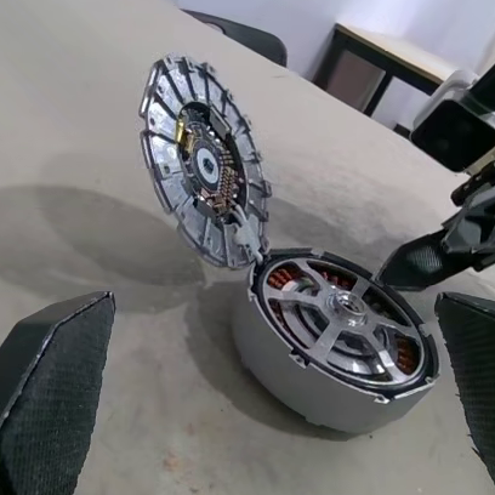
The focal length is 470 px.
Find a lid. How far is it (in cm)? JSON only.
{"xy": [203, 159], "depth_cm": 19.3}
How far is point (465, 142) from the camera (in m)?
0.269
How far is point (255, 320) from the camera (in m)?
0.184
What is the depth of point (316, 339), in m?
0.182
